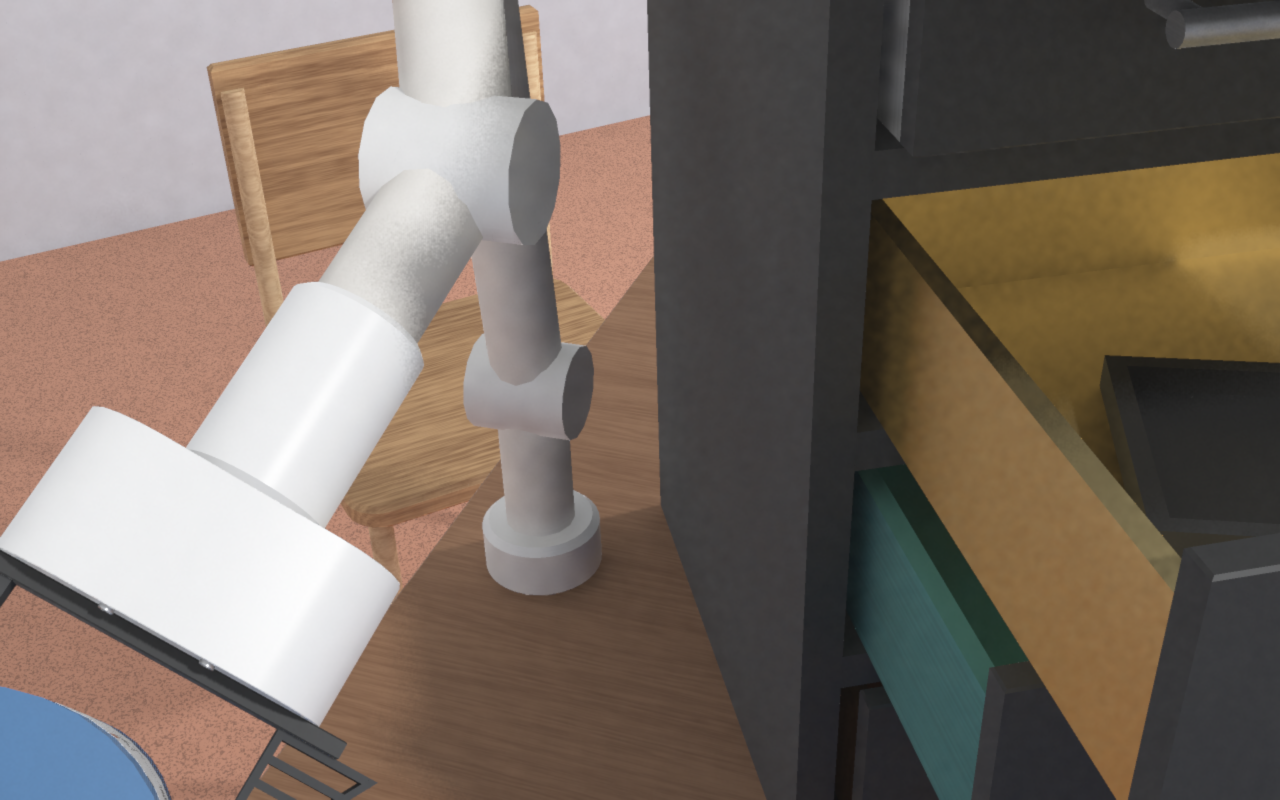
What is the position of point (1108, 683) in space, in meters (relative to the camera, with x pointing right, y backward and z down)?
(0.122, -0.373, 0.074)

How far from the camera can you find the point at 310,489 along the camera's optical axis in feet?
1.49

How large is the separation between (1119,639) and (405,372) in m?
0.24

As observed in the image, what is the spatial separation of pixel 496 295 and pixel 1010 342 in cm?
26.8

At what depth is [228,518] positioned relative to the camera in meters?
0.44

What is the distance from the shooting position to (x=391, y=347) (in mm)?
470

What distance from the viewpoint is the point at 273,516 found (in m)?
0.44

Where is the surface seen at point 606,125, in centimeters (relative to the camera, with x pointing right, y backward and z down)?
(-8.8, -374.0, -71.8)

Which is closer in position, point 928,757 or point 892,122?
point 892,122

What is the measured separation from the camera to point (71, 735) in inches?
11.55

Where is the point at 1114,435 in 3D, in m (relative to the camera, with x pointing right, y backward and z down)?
(0.169, -0.509, 0.013)

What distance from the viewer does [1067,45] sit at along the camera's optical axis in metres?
0.45

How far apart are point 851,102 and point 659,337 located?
368mm

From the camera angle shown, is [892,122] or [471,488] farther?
[471,488]

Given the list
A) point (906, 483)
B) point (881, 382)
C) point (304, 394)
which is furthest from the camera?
point (906, 483)

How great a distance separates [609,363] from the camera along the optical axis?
1038 millimetres

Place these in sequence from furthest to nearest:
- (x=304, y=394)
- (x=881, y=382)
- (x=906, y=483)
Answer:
(x=906, y=483) → (x=881, y=382) → (x=304, y=394)

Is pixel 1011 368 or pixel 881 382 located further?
pixel 881 382

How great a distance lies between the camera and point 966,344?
43.8 centimetres

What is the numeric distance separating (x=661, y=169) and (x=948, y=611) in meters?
0.33

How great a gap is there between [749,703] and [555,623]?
0.15 metres

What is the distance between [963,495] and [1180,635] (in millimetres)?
132

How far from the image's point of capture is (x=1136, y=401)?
1.666 ft
